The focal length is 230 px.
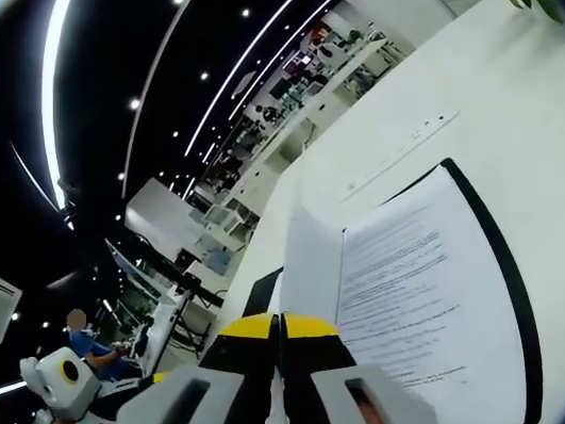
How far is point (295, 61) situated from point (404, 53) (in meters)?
2.907

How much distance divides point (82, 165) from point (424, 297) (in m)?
3.870

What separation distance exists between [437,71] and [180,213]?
15.890 ft

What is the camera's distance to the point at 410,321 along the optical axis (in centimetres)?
15.8

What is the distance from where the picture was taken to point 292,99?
5398 mm

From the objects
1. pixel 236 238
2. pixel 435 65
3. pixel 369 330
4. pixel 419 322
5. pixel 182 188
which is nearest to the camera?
pixel 419 322

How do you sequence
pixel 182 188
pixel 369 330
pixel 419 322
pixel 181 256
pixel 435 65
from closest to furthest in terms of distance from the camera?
1. pixel 419 322
2. pixel 369 330
3. pixel 435 65
4. pixel 181 256
5. pixel 182 188

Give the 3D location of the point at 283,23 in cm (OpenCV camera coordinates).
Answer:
(10.0, -532.5, 472.7)

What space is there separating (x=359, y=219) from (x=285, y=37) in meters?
7.021

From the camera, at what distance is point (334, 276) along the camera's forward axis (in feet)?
0.966

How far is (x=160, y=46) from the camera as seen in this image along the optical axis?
6.064 feet

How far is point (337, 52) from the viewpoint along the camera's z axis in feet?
11.105

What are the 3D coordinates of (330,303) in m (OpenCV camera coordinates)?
(0.061, 0.114, 0.264)

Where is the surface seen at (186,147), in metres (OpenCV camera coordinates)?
(-2.329, -1.593, 5.005)

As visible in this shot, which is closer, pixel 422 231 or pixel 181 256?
pixel 422 231

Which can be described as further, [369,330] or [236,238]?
[236,238]

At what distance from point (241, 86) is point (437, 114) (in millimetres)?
6467

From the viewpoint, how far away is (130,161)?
10.830 ft

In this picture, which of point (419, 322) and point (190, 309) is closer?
point (419, 322)

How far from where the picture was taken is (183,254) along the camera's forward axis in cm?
407.6

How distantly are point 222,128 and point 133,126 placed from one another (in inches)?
117.24

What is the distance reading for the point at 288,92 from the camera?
207.78 inches

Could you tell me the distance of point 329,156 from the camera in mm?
687
